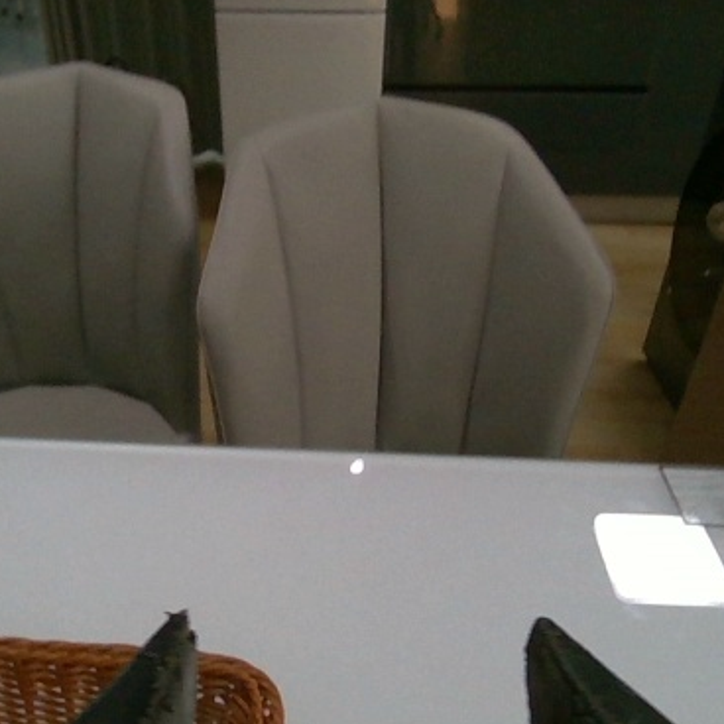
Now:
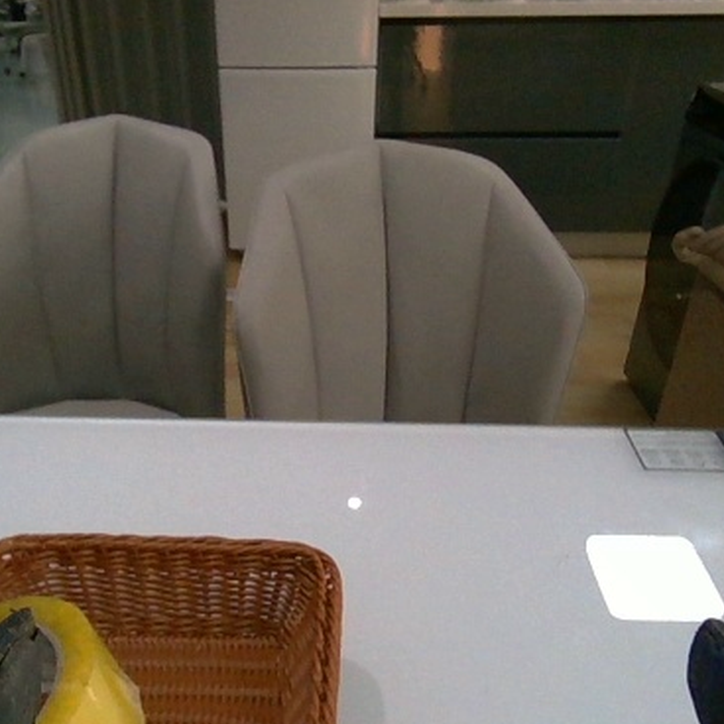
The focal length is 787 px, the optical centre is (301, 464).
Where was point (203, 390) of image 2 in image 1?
[178, 379]
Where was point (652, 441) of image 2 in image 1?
[693, 484]
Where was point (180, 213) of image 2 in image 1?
[145, 180]
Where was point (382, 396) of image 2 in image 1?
[374, 398]
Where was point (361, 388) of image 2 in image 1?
[349, 388]
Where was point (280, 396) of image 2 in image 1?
[254, 399]
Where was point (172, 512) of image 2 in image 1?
[99, 568]
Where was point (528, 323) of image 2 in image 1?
[546, 320]
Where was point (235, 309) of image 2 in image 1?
[201, 298]
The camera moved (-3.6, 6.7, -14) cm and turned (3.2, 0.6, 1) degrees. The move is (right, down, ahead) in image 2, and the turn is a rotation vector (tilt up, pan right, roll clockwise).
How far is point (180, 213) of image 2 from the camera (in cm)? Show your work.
In image 1: (145, 180)
Lens distortion: small
With the camera's turn undone = (145, 180) rotated by (-3.2, -0.6, -1) degrees = (135, 231)
Disparity in x = 135 - 180 = -45 px
Pixels from centre = 135 - 301 = -166 px
Depth = (focal length · move right - pixels from centre · move ahead) / disparity = (787 · (-3.6) - (-166) · (-14)) / (-45) = (-2833.2 - 2324) / (-45) = -5157.2 / (-45) = 114.6 cm
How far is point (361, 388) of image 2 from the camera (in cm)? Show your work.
In image 1: (349, 388)
Lens distortion: small
With the camera's turn undone = (349, 388) rotated by (-3.2, -0.6, -1) degrees = (340, 431)
Disparity in y = 431 - 388 = 43 px
Pixels from centre = 431 - 464 = -33 px
Depth = (focal length · move down - pixels from centre · move ahead) / disparity = (787 · 6.7 - (-33) · (-14)) / 43 = (5272.9 - 462) / 43 = 4810.9 / 43 = 111.9 cm
